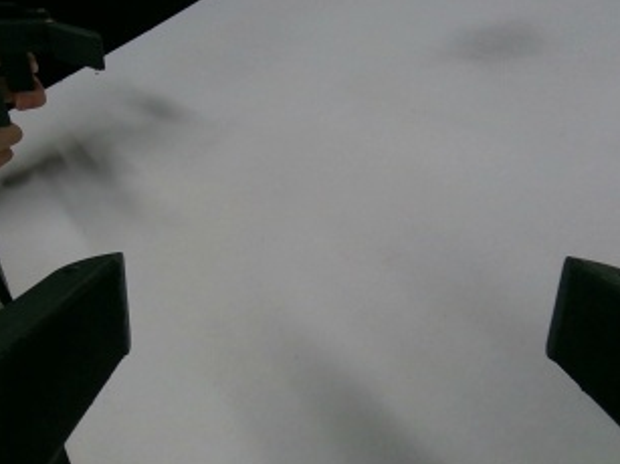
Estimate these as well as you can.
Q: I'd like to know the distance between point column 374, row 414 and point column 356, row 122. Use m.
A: about 0.186 m
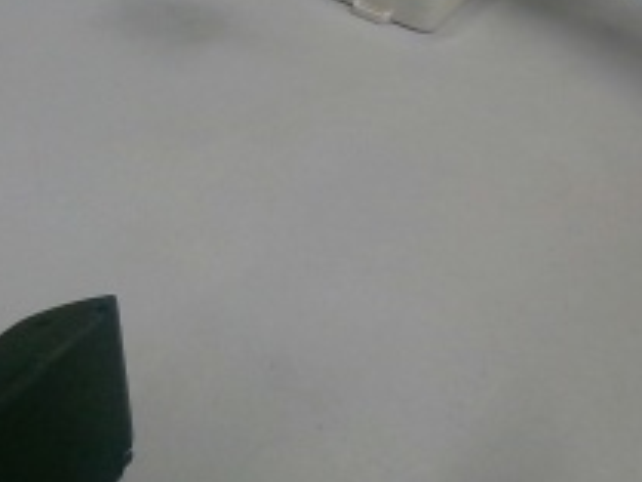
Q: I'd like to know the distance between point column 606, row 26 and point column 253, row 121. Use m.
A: about 0.297 m
